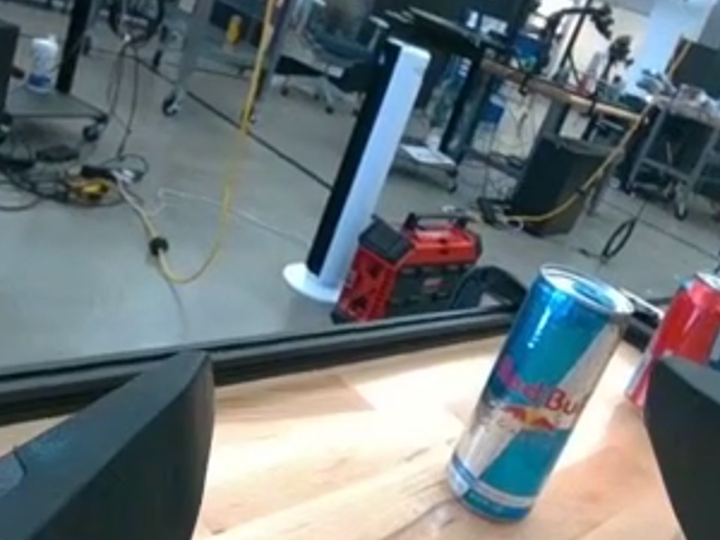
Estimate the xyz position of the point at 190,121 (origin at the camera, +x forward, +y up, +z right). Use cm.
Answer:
(414.9, 79.8, -90.4)

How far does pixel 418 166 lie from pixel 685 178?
163.5 centimetres

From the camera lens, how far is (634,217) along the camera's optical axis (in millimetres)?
4632

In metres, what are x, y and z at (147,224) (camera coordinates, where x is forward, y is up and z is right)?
(2.715, 0.161, -0.741)

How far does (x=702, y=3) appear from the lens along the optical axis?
4.794m

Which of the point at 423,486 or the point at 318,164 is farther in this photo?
the point at 318,164

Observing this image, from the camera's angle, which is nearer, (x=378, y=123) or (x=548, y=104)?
(x=378, y=123)

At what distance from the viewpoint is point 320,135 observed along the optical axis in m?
4.865

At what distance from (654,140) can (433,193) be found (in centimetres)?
146.8

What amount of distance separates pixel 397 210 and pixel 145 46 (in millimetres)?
1523

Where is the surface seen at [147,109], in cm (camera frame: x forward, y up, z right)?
(387.3, 80.6, -106.1)

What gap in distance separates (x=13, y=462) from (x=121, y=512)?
0.037 feet

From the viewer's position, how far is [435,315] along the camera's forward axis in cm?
63.6

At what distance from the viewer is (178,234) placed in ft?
8.998

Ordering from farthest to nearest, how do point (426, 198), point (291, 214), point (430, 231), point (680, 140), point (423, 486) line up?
point (680, 140)
point (426, 198)
point (291, 214)
point (430, 231)
point (423, 486)

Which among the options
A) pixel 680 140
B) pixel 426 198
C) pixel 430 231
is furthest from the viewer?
pixel 680 140

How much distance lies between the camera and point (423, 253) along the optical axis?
2.414m

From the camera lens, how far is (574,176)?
4.391 m

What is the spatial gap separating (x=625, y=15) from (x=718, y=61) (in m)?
0.679

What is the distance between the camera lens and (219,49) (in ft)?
15.706

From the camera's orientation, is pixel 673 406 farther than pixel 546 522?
No

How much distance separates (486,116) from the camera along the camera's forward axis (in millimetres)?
4882

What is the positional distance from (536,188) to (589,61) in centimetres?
101.0
